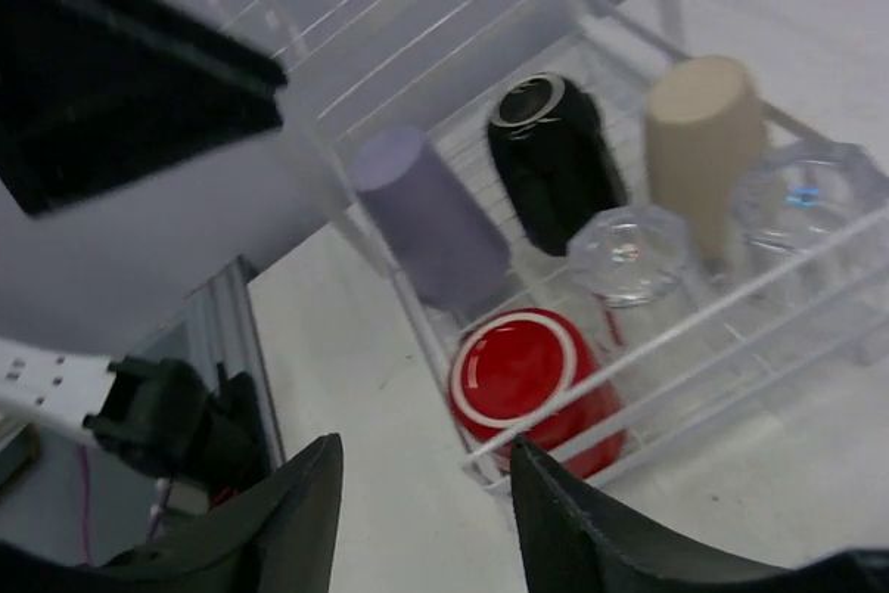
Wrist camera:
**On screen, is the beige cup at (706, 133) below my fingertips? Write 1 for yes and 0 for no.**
0

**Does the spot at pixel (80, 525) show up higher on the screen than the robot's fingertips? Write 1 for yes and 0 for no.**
0

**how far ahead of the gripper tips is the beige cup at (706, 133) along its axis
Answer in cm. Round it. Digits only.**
21

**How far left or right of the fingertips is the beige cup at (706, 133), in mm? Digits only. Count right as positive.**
152

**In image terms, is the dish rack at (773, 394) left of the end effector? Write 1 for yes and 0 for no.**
0

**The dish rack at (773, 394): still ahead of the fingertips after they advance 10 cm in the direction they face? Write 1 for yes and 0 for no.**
1

